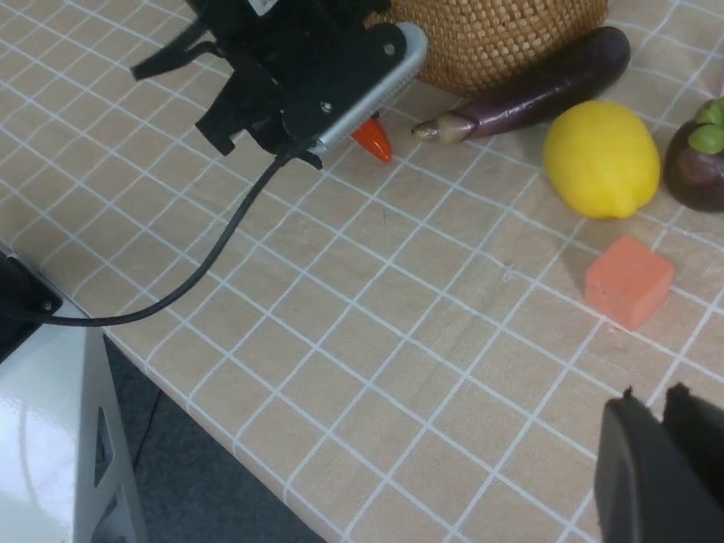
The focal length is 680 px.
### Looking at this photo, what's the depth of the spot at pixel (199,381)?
About 471 millimeters from the camera.

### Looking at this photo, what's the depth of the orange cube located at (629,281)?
About 392 millimeters from the camera.

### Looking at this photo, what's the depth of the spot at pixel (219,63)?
About 662 millimeters from the camera.

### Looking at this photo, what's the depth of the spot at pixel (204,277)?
About 521 millimeters from the camera.

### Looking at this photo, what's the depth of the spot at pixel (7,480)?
About 482 millimeters from the camera.

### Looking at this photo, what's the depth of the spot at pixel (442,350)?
About 439 millimeters from the camera.

